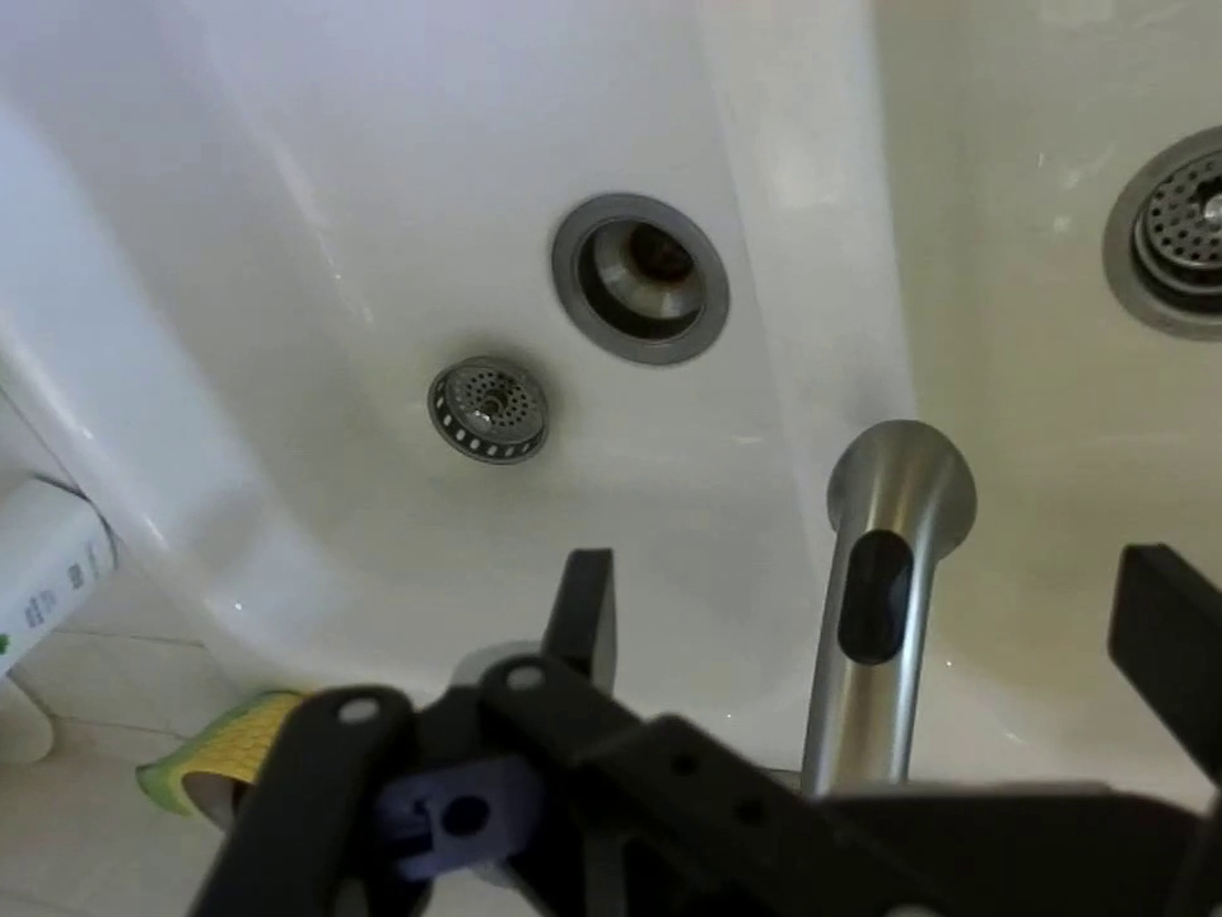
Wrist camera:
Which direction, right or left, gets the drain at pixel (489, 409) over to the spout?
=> Right.
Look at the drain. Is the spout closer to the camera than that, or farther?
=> Closer.
